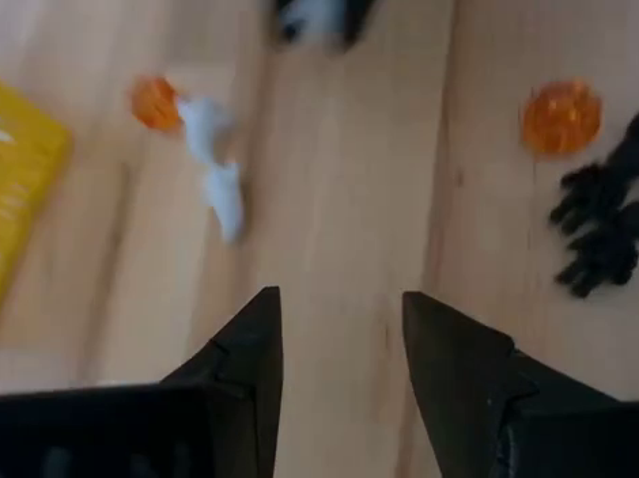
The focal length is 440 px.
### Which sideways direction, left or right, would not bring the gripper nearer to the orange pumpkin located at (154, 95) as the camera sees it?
right

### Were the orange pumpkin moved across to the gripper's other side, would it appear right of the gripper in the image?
yes

